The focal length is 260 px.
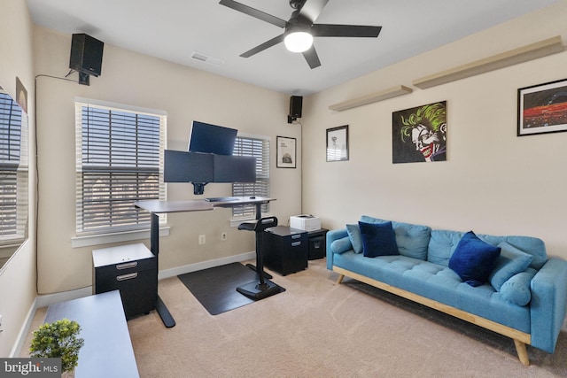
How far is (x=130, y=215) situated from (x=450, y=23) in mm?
3937

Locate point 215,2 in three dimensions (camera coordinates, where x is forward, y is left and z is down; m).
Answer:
(2.23, 0.57, -1.59)

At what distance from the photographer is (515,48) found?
2.47 metres

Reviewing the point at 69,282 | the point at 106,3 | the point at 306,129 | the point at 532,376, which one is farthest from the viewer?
the point at 306,129

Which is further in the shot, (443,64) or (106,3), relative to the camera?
(443,64)

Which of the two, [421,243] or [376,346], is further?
[421,243]

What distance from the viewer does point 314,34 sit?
2125 mm

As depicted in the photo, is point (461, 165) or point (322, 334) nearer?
point (322, 334)

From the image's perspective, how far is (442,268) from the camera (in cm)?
262

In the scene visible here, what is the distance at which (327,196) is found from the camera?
433cm

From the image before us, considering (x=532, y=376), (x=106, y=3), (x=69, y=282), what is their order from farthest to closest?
(x=69, y=282) > (x=106, y=3) > (x=532, y=376)

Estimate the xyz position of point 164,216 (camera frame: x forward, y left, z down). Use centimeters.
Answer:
(337, 153, 35)

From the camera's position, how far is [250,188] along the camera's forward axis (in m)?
4.20

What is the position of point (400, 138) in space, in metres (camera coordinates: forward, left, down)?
(3.37, -1.50, -0.65)

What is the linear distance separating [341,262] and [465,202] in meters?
1.49

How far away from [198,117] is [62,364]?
3.06 metres

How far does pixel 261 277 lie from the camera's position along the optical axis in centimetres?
303

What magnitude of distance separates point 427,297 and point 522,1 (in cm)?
267

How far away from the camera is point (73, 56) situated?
259 centimetres

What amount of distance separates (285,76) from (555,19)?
9.08 ft

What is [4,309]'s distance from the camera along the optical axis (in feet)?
5.35

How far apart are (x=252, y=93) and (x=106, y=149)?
2.17 meters

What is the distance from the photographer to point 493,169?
8.66 feet
